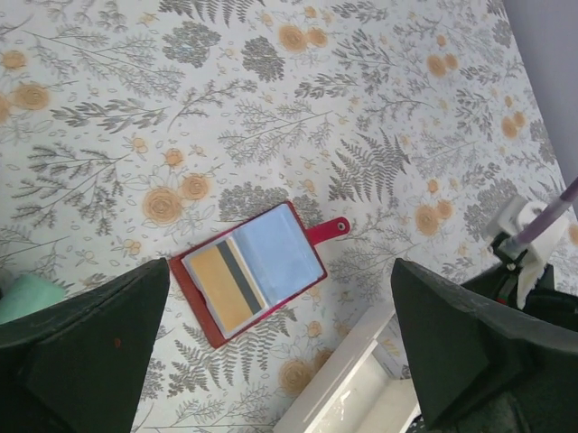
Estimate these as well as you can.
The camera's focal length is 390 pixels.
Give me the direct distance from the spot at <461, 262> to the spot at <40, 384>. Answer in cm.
59.0
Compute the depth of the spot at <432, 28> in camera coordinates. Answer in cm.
65.0
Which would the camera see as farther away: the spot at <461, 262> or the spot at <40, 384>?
spot at <461, 262>
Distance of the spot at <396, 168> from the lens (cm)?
55.5
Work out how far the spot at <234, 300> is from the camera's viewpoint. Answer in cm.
40.9
